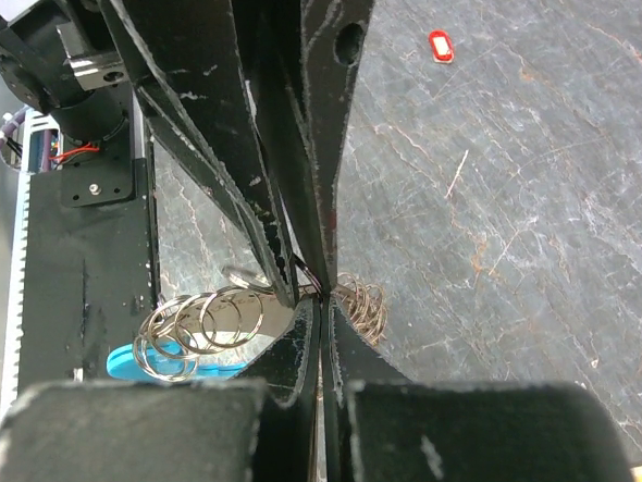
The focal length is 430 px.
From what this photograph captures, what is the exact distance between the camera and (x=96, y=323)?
37.8 cm

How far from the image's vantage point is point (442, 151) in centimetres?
45.5

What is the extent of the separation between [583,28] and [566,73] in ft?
0.279

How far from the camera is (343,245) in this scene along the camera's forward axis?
0.411m

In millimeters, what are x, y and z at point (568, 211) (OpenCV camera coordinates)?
(251, -30, 425)

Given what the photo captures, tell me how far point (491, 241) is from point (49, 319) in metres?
0.416

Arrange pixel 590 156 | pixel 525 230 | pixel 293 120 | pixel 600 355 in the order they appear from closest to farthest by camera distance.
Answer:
pixel 293 120 < pixel 600 355 < pixel 525 230 < pixel 590 156

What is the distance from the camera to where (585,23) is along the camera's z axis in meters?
0.536

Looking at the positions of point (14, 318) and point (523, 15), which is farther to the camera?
point (523, 15)

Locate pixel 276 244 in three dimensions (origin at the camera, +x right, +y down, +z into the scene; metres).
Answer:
(-0.012, 0.001, 0.121)

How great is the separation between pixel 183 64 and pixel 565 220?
43.6 centimetres

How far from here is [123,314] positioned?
0.382 meters

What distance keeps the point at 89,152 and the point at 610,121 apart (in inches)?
22.41

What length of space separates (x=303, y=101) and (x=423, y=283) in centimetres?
32.2

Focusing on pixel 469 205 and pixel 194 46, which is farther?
pixel 469 205

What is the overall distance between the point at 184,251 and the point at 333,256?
308 mm

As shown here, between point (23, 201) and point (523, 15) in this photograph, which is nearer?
point (23, 201)

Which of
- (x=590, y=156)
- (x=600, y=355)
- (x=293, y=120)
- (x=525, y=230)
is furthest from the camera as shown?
(x=590, y=156)

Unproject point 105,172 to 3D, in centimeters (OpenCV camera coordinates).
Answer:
(-22.0, -7.0, 43.5)

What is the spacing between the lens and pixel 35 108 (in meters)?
0.378

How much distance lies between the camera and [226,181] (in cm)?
10.6

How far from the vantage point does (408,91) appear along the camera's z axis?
489mm

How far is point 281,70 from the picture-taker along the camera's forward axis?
0.097 meters
